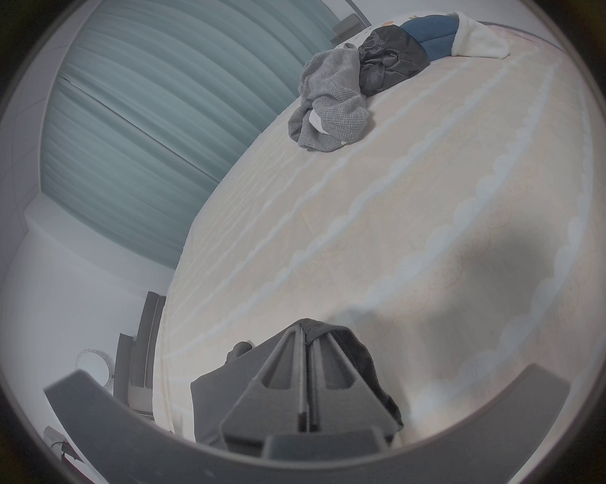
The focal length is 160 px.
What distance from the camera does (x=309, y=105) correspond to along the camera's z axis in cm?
26.5

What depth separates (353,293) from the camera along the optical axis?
0.117 metres

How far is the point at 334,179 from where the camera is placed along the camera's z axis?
0.192 meters

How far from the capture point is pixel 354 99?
6.56 inches

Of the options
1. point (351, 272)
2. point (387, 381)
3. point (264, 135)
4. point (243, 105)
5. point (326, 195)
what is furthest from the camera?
point (243, 105)

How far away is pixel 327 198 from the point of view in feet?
0.606

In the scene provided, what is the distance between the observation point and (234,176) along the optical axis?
0.739 m

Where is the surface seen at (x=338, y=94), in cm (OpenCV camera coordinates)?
(4.8, -19.8, 17.0)

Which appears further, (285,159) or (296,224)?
(285,159)

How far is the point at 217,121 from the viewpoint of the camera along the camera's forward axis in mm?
1016

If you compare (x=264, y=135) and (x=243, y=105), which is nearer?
(x=264, y=135)

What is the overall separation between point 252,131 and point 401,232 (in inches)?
57.00

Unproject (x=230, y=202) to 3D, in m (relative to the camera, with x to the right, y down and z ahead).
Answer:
(-0.238, -0.134, 0.508)

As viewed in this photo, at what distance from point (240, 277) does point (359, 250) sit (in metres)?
0.189

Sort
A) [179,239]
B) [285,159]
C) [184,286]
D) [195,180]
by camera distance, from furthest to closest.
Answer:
[179,239] > [195,180] > [184,286] > [285,159]

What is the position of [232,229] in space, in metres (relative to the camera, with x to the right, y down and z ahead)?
(-0.163, -0.031, 0.364)

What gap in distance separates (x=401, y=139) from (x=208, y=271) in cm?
44.6

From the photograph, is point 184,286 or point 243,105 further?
point 243,105

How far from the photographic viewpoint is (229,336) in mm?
196

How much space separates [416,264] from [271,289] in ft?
0.475

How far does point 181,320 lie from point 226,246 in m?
0.297

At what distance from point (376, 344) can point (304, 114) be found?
15.21 inches

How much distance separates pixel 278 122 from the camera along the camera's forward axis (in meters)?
0.697
